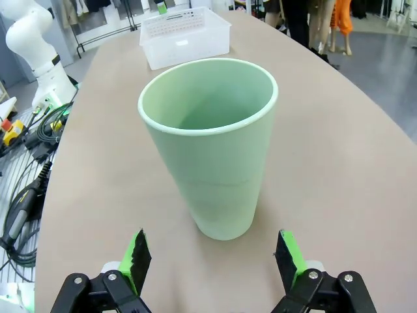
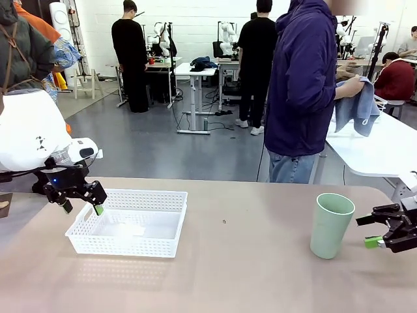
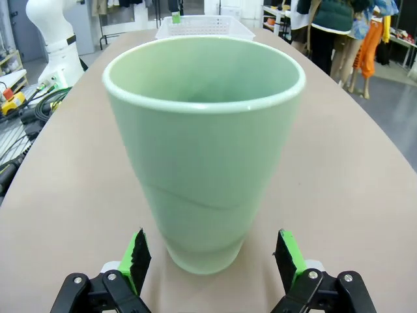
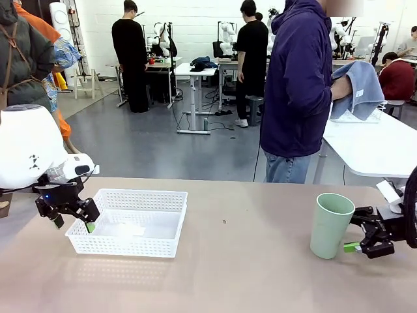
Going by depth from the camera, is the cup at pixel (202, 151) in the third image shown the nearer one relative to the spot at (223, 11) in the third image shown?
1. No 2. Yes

2. Yes

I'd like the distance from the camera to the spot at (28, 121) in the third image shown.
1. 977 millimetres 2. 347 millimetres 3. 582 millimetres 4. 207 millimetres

3. 582 millimetres

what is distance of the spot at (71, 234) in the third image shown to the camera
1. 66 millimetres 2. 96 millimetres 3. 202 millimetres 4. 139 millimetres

3. 202 millimetres

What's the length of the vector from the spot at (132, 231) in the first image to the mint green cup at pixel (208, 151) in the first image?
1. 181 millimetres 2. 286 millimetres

1. 181 millimetres

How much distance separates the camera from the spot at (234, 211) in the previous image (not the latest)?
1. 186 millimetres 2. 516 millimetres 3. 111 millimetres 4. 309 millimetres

3. 111 millimetres

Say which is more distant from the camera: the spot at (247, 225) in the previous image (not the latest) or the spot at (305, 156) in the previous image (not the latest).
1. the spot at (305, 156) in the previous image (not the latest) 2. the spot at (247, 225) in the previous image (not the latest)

1. the spot at (305, 156) in the previous image (not the latest)

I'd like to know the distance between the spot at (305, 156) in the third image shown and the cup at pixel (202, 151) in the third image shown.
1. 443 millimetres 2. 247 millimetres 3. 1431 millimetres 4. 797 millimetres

2. 247 millimetres

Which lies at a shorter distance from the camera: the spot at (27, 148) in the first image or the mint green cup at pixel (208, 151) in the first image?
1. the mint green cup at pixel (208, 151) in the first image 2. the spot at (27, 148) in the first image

1. the mint green cup at pixel (208, 151) in the first image

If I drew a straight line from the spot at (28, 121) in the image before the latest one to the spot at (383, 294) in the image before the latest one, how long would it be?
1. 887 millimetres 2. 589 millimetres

1. 887 millimetres

